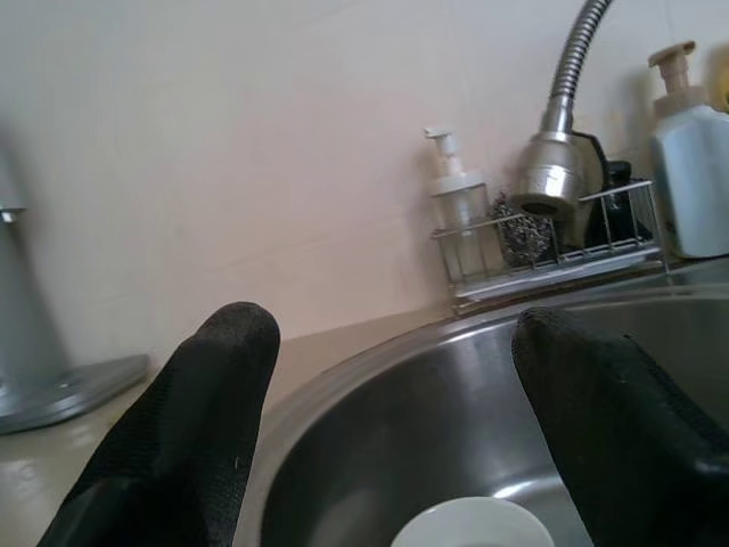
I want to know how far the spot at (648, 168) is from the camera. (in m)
0.459
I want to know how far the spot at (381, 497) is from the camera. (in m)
0.352
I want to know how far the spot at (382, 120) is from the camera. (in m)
0.513
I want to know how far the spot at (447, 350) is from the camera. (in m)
0.419
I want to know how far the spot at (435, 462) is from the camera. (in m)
0.394
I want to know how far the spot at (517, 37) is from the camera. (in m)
0.466
